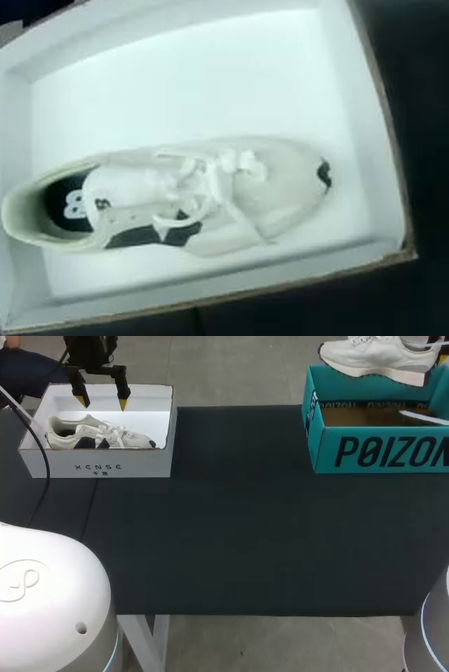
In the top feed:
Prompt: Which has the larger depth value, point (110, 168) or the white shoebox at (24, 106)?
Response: white shoebox at (24, 106)

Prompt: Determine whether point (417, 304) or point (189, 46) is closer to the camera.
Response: point (417, 304)

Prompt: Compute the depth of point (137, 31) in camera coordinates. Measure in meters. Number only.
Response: 0.362

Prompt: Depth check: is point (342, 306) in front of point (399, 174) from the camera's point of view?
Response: No

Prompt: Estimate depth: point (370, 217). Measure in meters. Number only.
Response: 0.315

